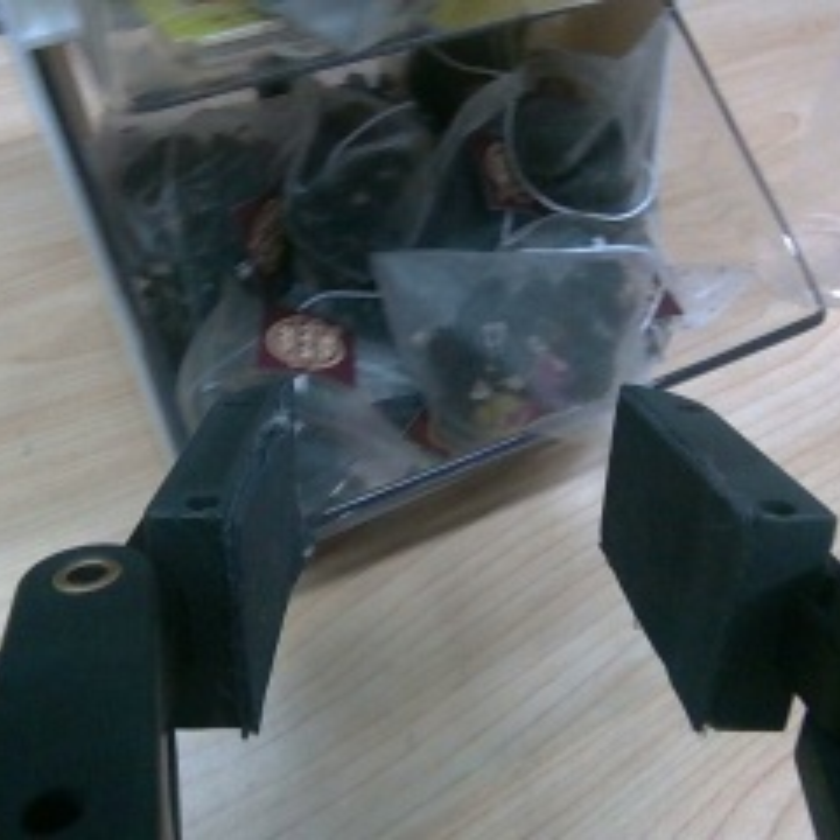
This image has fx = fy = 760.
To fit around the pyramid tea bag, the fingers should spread three centimetres.
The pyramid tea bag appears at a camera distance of fifteen centimetres.
